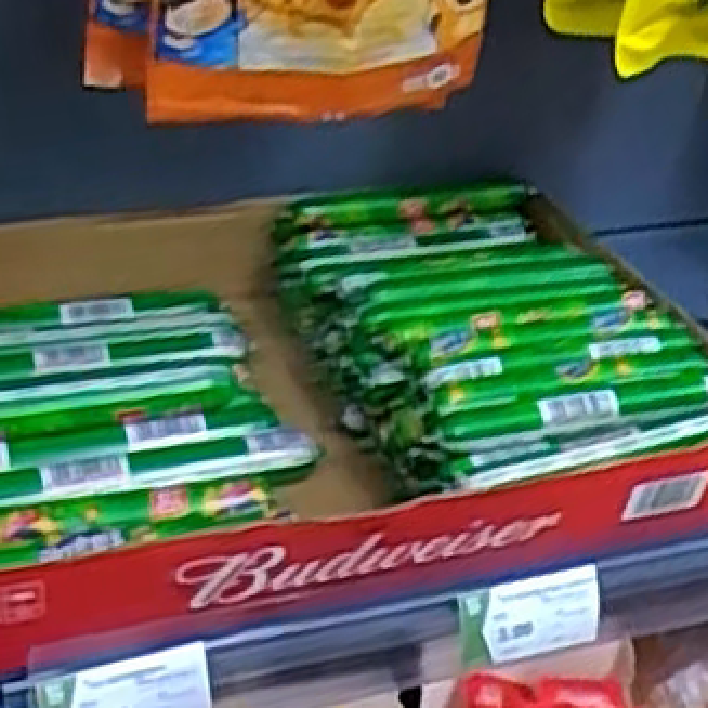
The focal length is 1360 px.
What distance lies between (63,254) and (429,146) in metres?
0.23

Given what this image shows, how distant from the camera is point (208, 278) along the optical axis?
0.82m

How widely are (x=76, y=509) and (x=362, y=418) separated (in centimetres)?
15.7

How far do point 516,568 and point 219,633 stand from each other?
14.0 cm

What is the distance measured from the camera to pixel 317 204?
30.96 inches

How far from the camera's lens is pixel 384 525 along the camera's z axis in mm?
576

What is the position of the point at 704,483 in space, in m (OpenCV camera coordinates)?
(0.164, 0.060, 0.641)

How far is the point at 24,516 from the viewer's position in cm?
60.7

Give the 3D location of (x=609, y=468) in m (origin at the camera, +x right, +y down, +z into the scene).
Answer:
(0.113, 0.051, 0.608)

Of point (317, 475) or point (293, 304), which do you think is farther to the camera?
point (293, 304)

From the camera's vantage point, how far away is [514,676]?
2.434 ft

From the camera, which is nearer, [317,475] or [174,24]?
[174,24]

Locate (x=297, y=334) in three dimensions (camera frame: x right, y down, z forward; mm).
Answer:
(-33, -11, 791)

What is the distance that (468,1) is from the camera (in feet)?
1.89

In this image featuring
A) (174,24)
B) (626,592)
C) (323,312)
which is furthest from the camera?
(323,312)

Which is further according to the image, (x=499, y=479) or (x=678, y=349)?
(x=678, y=349)

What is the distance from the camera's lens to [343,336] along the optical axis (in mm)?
723

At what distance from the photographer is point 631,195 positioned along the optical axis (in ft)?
3.00

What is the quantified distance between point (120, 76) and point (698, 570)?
36.3 centimetres

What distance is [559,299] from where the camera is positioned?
2.344 ft

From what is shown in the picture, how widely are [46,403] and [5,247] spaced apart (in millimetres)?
130

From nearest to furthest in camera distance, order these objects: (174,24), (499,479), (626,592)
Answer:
1. (174,24)
2. (499,479)
3. (626,592)

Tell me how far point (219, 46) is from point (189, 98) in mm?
24
